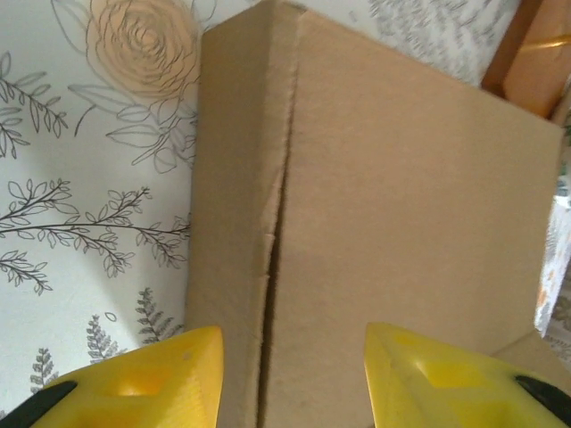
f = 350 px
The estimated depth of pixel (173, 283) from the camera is 14.5 cm.
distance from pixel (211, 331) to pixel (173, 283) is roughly 6.4 cm
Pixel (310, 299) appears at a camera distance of 12.0 cm.
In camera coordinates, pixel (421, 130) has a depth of 14.5 cm.
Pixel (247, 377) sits 11.0 cm from the camera.
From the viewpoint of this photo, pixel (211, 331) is 8.7 cm away.
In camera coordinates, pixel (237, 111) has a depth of 11.0 cm.
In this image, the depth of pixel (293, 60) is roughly 9.9 cm.
